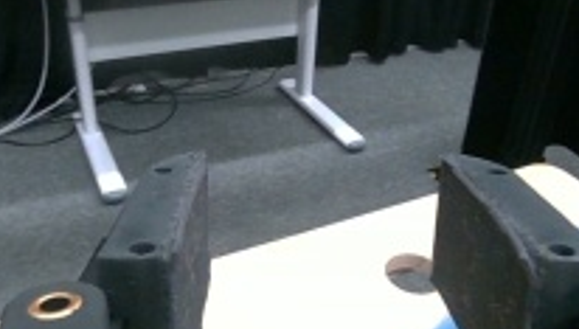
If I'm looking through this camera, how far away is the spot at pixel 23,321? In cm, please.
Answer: roughly 6.4cm
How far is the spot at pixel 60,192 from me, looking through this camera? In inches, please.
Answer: roughly 63.4in
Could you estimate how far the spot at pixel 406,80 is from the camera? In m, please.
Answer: roughly 2.344m
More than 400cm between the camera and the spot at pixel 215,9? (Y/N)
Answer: N
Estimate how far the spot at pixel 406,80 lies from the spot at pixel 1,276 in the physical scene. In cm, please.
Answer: roughly 159.0cm
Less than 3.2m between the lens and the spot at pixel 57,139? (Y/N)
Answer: Y
